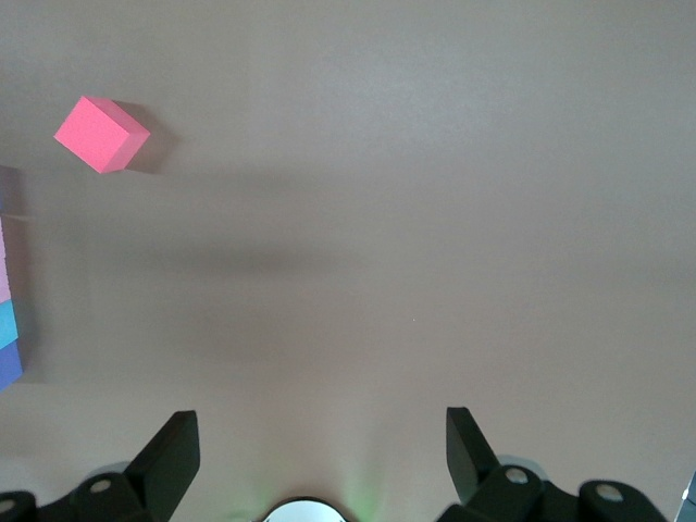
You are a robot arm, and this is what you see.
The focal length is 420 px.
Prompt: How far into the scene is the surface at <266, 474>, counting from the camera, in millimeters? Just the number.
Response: 693

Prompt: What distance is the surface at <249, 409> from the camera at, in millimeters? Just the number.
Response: 654

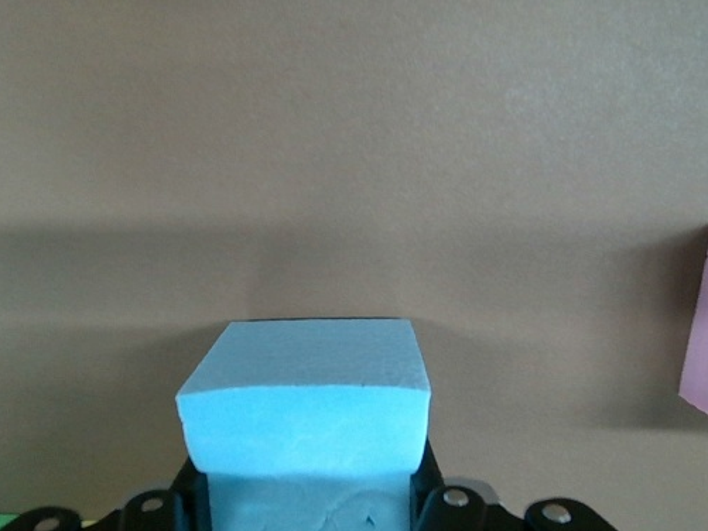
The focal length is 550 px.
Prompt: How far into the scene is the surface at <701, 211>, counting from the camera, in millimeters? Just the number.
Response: 182

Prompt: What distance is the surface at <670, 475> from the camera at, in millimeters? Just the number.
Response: 199

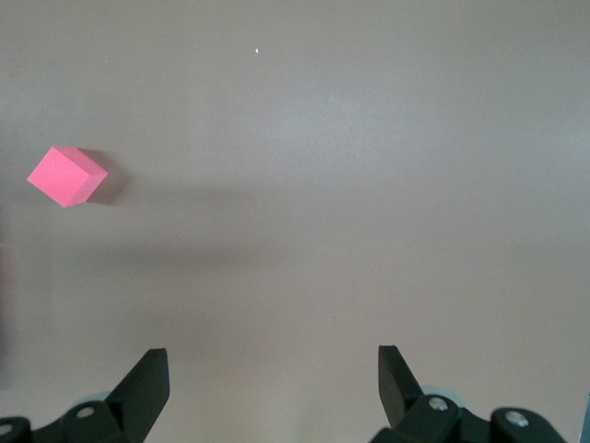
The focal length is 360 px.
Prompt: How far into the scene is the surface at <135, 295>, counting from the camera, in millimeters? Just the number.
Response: 588

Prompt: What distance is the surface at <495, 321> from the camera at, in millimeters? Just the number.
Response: 656

